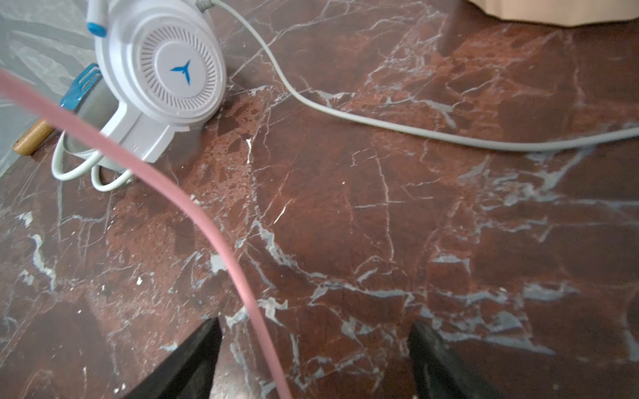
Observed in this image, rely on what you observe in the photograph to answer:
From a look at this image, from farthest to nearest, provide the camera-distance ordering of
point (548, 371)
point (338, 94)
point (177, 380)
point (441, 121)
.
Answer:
1. point (338, 94)
2. point (441, 121)
3. point (548, 371)
4. point (177, 380)

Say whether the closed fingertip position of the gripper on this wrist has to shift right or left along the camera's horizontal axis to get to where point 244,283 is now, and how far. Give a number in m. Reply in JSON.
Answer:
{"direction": "left", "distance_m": 0.042}

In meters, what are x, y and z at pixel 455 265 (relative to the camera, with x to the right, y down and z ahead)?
(0.071, 0.030, 0.110)

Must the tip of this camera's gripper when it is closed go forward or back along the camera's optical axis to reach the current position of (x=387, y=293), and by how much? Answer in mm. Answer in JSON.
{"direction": "forward", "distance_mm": 21}

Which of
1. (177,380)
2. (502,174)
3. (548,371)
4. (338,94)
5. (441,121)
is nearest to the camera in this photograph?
(177,380)

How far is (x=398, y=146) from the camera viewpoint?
0.485ft

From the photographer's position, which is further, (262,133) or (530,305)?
(262,133)

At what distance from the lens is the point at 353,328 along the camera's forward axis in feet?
0.375

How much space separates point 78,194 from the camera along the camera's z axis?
275 mm

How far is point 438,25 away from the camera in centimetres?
18.1

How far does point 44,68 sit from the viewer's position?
45.0 cm

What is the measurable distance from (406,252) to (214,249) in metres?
0.131

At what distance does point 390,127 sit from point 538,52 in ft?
0.321

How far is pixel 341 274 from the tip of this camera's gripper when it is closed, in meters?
0.039

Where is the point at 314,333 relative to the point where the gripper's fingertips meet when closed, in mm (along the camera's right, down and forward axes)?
(3, 15, 25)

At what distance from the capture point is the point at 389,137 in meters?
0.153

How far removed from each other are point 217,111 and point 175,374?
231mm

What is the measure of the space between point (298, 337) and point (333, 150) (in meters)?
0.115

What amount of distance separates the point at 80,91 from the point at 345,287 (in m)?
0.535

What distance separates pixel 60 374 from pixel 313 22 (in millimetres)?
371

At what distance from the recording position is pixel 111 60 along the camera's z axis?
0.163 metres

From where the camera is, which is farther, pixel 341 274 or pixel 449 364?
pixel 341 274

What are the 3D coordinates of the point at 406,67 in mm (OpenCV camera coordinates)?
(73, -96, 174)

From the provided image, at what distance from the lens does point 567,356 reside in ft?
0.281

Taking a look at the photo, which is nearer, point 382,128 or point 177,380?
point 177,380

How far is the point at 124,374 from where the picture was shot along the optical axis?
0.491ft

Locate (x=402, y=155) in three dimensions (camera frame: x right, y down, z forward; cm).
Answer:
(5.9, -2.8, 14.4)
